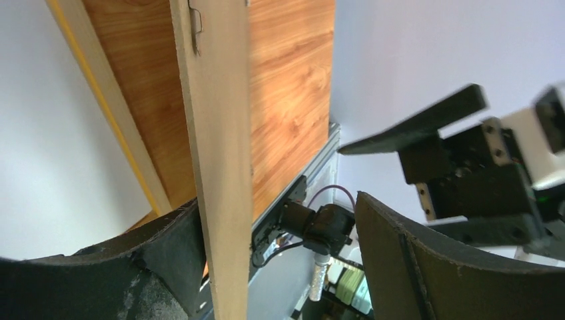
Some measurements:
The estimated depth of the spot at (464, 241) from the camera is 22.0 centimeters.
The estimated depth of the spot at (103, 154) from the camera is 23.6 centimeters.
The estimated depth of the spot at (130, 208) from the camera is 27.3 centimeters.
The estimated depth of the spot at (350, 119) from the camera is 75.5 centimeters.
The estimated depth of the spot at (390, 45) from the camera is 60.2 centimeters.
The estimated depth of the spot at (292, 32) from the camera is 44.0 centimeters.
